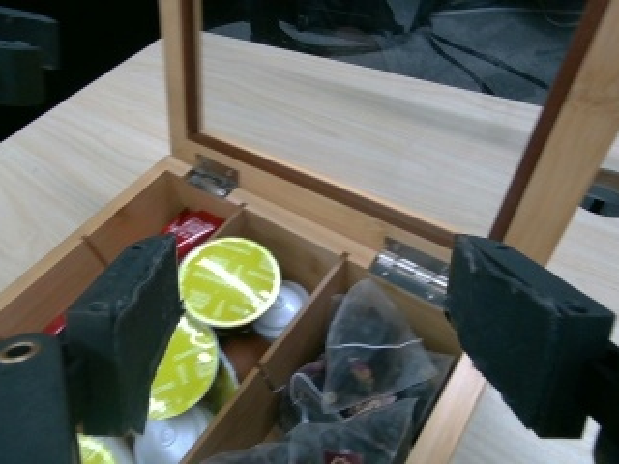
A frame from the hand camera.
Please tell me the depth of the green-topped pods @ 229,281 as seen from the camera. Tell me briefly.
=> In camera coordinates, the green-topped pods @ 229,281 has a depth of 21.0 cm.
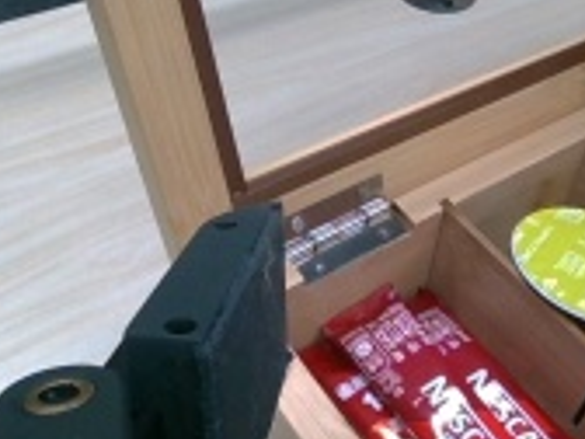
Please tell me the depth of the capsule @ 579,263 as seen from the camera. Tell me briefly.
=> In camera coordinates, the capsule @ 579,263 has a depth of 21.3 cm.
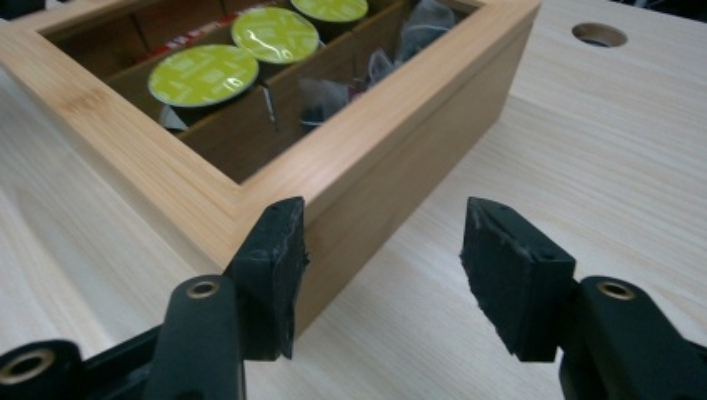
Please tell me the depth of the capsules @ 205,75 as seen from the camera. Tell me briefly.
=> In camera coordinates, the capsules @ 205,75 has a depth of 17.7 cm.
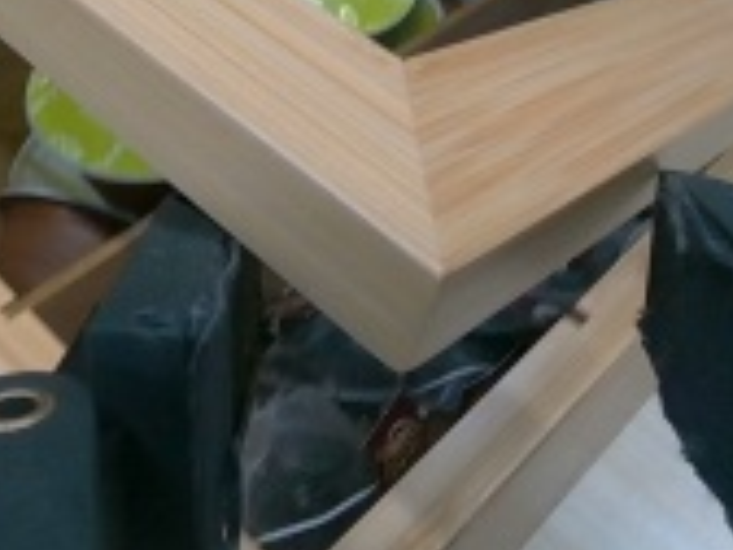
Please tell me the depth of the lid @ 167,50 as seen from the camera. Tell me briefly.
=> In camera coordinates, the lid @ 167,50 has a depth of 8.8 cm.
